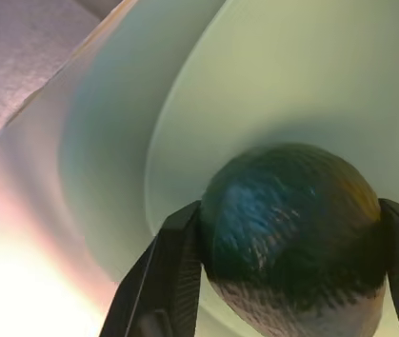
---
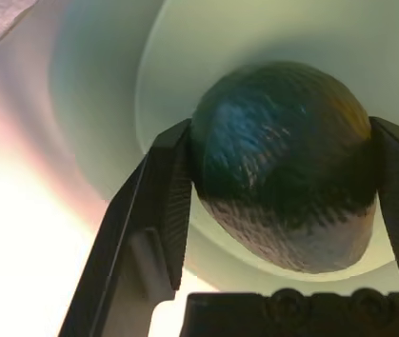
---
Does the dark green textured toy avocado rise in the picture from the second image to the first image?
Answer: No
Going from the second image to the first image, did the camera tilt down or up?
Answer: Up
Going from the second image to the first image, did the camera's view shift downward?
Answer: No
